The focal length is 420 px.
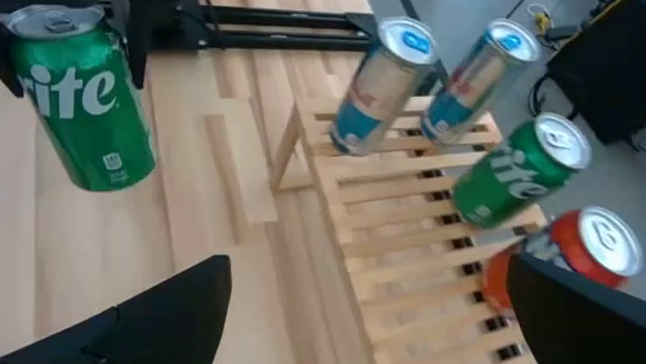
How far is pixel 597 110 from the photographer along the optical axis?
7.384 ft

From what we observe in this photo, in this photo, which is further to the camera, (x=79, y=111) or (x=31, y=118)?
(x=31, y=118)

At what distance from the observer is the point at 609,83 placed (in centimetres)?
216.7

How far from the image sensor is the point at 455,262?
1.310 feet

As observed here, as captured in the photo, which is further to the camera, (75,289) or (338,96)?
(338,96)

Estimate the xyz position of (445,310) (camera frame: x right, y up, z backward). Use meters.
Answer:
(0.111, -0.117, -0.375)

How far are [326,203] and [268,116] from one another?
28.2cm

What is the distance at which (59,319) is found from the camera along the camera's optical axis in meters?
0.430

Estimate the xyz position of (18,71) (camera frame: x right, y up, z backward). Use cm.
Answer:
(-18.2, 6.6, -25.9)

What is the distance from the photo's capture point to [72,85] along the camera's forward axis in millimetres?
261

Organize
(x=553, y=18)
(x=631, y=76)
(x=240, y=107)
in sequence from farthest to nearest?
(x=553, y=18), (x=631, y=76), (x=240, y=107)

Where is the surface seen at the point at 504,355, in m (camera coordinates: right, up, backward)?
(0.167, -0.159, -0.374)

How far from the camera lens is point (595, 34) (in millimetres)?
2150

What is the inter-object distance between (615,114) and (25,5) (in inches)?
102.71

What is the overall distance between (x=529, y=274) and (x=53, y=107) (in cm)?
28.4

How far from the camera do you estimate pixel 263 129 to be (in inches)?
24.58

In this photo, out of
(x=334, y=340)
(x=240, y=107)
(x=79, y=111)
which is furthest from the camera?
(x=240, y=107)

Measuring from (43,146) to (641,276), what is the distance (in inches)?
91.32

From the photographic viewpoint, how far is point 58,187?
1.629 ft

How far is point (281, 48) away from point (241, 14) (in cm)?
8.3

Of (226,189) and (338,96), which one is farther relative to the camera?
(338,96)

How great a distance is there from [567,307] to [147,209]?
50.5 cm

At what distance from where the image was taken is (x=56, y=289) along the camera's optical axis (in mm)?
442
